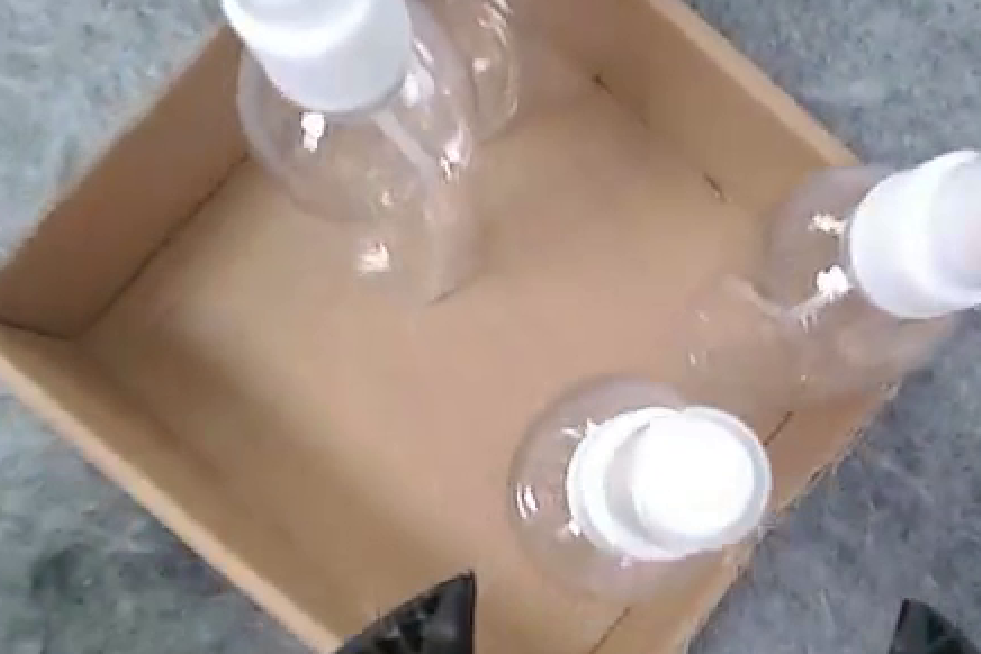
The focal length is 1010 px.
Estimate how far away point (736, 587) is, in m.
0.264
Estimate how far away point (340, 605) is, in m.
0.242
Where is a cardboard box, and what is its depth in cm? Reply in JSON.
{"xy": [320, 432], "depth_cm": 26.7}
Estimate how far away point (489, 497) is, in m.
0.269
